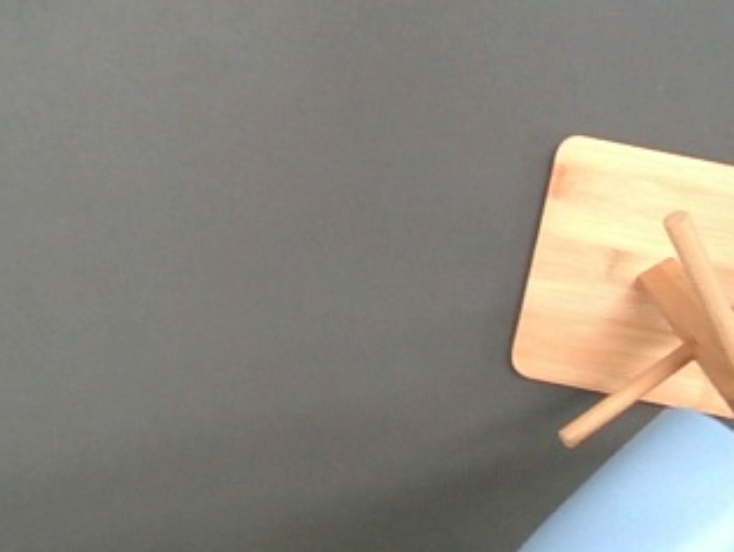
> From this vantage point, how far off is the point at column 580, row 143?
Close to 565 mm.
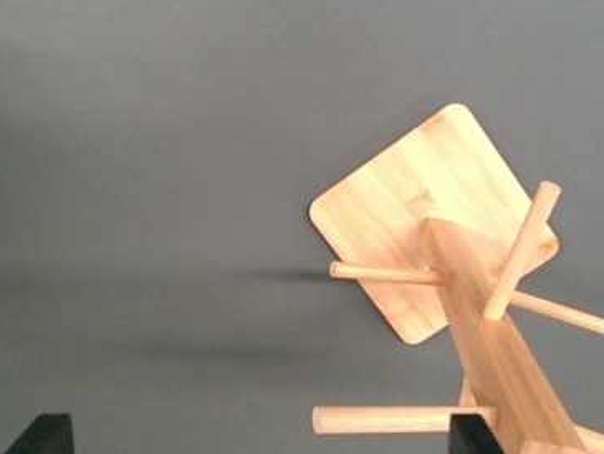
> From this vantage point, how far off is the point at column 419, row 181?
Close to 543 mm.
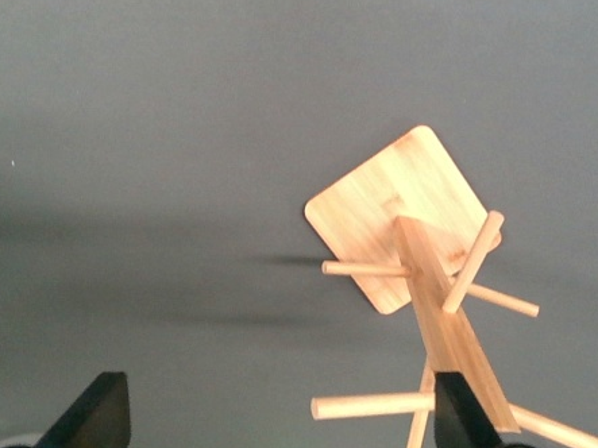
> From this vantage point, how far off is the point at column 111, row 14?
Close to 524 mm.
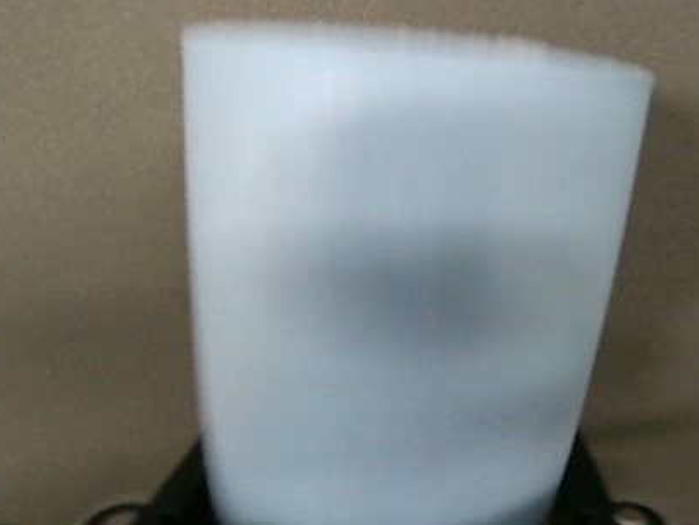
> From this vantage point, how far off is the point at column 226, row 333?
Close to 105 mm.
